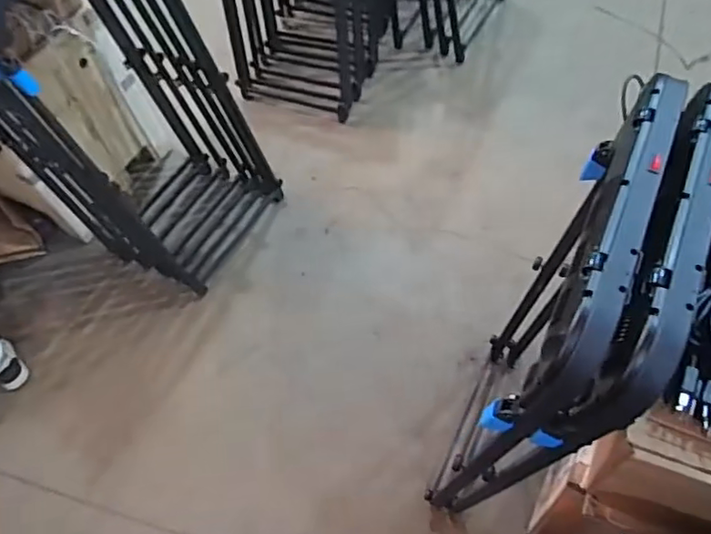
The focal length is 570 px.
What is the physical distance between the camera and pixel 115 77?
205.9 centimetres

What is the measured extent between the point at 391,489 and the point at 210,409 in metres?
0.650

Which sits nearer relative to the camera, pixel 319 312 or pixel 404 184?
pixel 319 312

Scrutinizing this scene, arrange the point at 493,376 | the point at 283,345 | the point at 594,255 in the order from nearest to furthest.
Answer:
1. the point at 594,255
2. the point at 493,376
3. the point at 283,345

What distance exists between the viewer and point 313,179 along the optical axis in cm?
224.2

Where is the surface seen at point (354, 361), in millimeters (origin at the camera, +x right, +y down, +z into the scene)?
(-1, 306, 1821)

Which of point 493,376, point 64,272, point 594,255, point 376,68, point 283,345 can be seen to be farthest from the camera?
point 376,68

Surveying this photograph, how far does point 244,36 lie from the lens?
8.144 ft

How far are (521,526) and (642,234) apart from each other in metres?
1.058

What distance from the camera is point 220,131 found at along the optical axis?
2.079 metres

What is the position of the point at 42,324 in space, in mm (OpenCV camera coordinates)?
(-1043, 199, 1950)

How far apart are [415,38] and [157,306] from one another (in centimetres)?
160.0

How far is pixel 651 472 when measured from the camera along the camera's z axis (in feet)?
2.112

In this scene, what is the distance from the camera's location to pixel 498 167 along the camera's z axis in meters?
1.889

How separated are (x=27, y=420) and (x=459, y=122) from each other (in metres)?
1.820

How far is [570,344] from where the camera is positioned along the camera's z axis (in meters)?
0.580

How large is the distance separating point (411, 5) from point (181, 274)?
60.77 inches

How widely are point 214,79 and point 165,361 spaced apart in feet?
2.991

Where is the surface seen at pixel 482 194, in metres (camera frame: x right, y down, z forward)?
(0.427, -0.236, 1.918)

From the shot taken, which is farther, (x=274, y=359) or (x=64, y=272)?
(x=64, y=272)

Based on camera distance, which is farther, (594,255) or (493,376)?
(493,376)

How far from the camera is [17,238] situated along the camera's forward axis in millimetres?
2128

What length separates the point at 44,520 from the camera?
1659 mm
